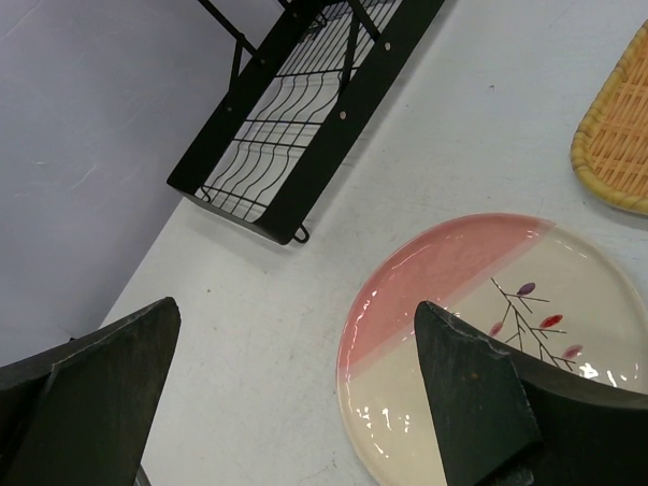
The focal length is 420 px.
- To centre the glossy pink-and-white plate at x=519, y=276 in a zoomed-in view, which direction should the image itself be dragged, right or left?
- Left.
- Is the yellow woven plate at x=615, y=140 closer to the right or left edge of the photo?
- Right.
